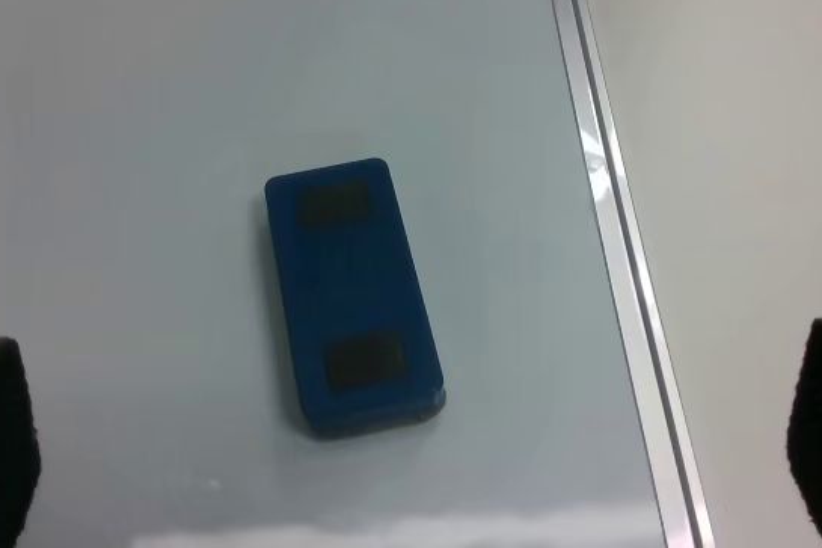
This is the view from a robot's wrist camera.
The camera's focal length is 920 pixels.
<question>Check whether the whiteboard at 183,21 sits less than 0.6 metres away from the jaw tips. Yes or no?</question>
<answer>yes</answer>
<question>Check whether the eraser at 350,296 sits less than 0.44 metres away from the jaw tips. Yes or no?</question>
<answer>yes</answer>
